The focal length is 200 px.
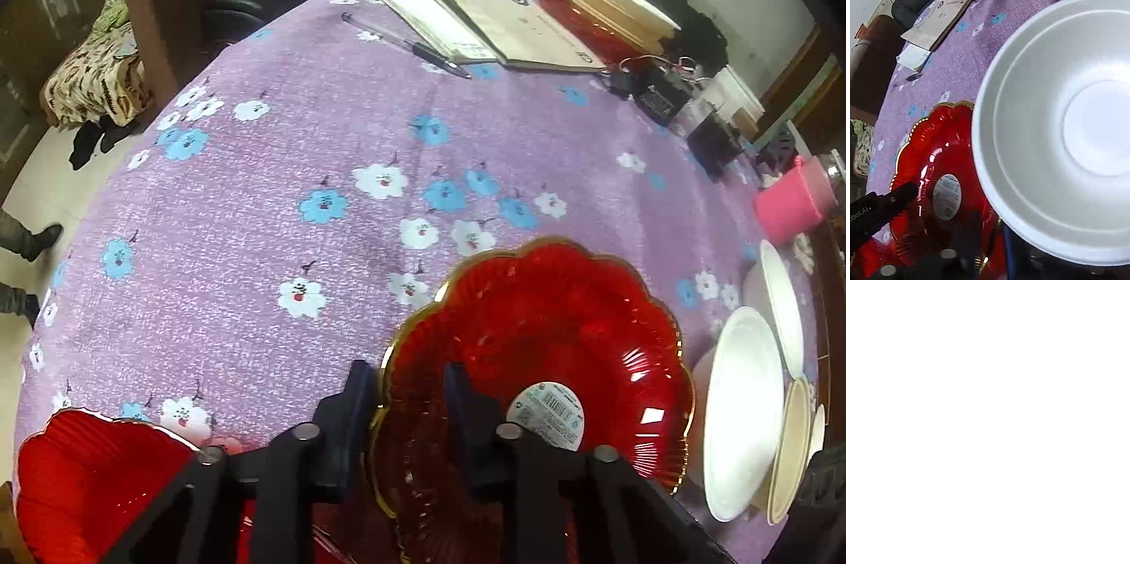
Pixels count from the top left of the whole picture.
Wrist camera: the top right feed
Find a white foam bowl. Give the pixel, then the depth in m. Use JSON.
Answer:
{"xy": [1106, 126], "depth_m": 0.102}

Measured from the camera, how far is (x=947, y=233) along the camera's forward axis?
160 millimetres

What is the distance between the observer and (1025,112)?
12.0 centimetres

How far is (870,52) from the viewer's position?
46.86 inches

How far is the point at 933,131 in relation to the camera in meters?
0.190

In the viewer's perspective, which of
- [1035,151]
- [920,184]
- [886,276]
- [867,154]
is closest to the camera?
[886,276]

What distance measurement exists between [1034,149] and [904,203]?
0.125m

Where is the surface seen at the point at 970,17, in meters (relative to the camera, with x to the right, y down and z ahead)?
(-0.031, -0.198, 0.275)

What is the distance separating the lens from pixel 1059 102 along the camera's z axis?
123 mm

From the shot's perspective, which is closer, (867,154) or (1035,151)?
(1035,151)

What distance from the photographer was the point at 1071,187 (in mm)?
104

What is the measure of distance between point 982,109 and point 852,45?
7.760ft

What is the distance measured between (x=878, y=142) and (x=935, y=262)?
0.346 m

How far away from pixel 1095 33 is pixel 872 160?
0.402 metres

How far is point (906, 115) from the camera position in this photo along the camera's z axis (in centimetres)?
29.9

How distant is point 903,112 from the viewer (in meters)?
0.311

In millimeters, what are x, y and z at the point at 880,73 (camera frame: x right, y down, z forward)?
(-793, -510, 1246)

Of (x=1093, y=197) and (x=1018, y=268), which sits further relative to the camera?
(x=1093, y=197)
